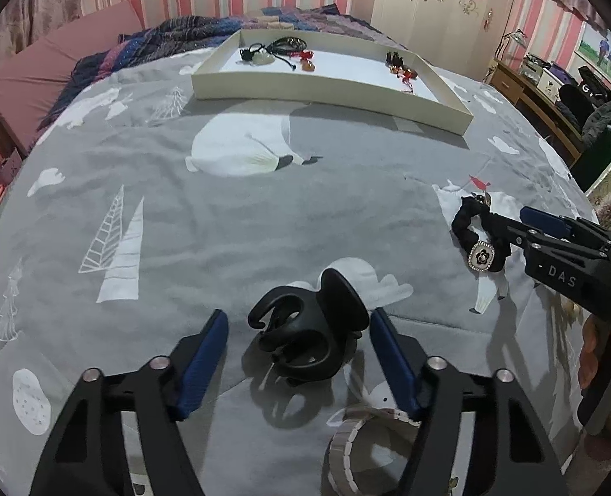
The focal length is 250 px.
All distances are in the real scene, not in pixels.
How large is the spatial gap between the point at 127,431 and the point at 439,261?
0.754 ft

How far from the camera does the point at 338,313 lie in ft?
0.347

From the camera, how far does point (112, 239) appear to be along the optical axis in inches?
5.72

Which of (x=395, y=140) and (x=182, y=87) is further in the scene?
(x=182, y=87)

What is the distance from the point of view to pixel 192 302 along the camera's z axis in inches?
5.24

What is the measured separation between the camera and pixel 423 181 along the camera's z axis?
0.201 meters

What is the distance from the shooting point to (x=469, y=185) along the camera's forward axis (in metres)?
0.211

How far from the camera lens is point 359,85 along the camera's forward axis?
22.1 cm

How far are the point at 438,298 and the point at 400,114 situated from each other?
8.31 inches

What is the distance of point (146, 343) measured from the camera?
0.385 feet

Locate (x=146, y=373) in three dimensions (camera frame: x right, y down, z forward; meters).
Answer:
(-0.049, 0.039, 0.061)

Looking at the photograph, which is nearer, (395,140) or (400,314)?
(400,314)

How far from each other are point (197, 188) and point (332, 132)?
0.131 m

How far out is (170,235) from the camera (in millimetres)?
152

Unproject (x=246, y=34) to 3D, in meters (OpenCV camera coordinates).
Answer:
(-0.102, -0.385, 0.329)

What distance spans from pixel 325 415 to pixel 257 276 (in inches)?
3.43

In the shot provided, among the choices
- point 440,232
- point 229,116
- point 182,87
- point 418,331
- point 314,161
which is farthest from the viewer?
point 182,87
